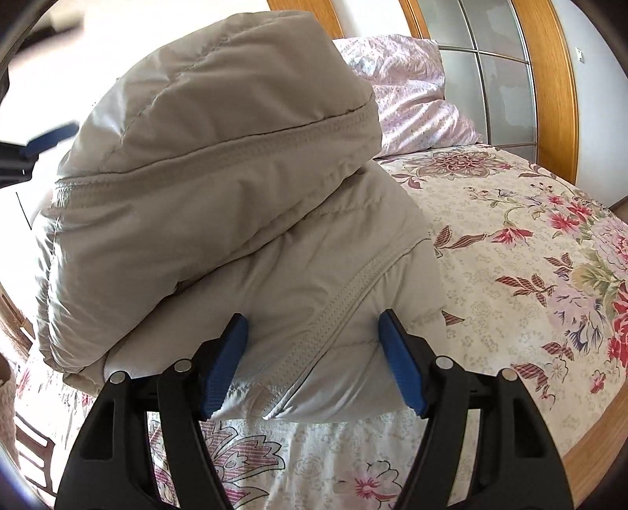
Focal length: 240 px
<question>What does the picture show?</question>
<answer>A folded, puffy beige item sits on a flower-patterned bed, with black gripper fingers with blue pads in front of it.</answer>
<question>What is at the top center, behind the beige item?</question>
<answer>A floral pillow</answer>
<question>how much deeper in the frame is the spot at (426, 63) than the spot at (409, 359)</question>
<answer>31.8 cm</answer>
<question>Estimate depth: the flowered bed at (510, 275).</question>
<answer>13.9 cm</answer>
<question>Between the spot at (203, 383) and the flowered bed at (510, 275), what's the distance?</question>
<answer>20.1 cm</answer>
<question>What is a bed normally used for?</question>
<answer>It is used for sleeping or resting.</answer>
